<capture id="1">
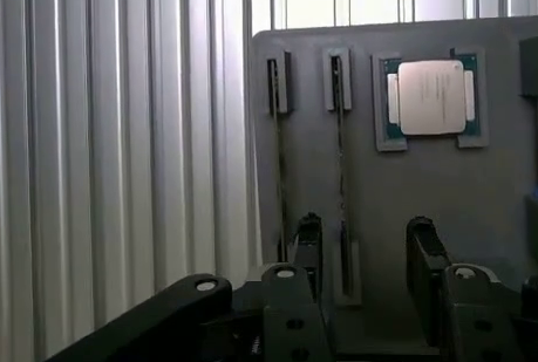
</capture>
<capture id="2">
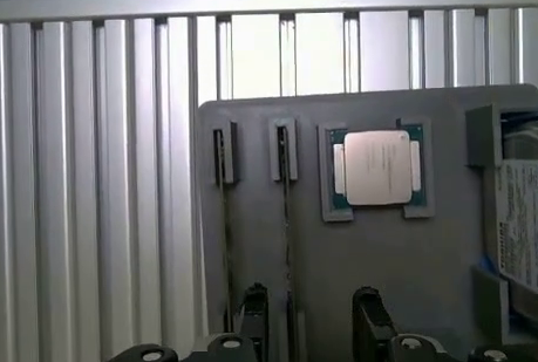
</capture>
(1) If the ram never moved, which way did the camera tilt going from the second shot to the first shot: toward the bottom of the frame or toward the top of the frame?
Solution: Toward the bottom of the frame
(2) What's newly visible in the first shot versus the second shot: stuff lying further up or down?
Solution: Down
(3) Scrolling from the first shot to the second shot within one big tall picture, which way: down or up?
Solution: Up
